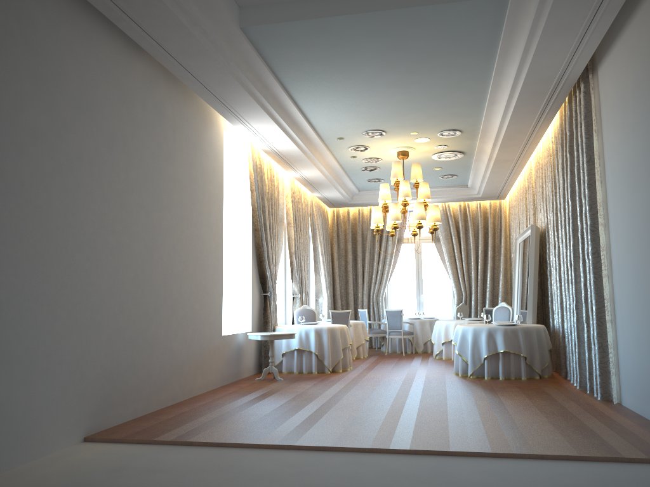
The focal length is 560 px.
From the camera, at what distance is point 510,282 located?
1553cm

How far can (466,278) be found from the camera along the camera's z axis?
1552cm

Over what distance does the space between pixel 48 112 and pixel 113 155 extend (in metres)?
1.03

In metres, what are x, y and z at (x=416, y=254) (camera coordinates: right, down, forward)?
(2.65, 0.32, 16.36)

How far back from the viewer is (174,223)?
23.8 feet

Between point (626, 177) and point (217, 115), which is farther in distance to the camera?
point (217, 115)

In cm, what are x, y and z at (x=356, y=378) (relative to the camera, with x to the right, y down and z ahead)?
(52, 224, 935)

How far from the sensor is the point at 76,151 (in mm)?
5343

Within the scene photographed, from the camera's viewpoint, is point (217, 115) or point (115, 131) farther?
point (217, 115)

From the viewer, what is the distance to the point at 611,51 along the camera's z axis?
6526 millimetres

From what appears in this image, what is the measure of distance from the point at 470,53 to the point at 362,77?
147 cm

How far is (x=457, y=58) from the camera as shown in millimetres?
7163

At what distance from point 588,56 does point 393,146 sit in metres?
4.89

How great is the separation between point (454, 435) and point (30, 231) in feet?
13.6

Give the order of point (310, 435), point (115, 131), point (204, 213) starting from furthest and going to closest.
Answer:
point (204, 213), point (115, 131), point (310, 435)

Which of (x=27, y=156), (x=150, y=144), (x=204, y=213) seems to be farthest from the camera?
(x=204, y=213)

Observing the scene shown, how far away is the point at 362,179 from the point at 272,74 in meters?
6.65

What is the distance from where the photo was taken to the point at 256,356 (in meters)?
10.3

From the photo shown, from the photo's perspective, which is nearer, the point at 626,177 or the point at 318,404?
the point at 626,177

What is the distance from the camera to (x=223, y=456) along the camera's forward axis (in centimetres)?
472

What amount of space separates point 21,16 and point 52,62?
0.45 meters

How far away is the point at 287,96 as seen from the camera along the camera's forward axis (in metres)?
8.29

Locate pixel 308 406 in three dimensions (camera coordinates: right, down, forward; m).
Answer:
(-0.20, 1.96, 6.76)
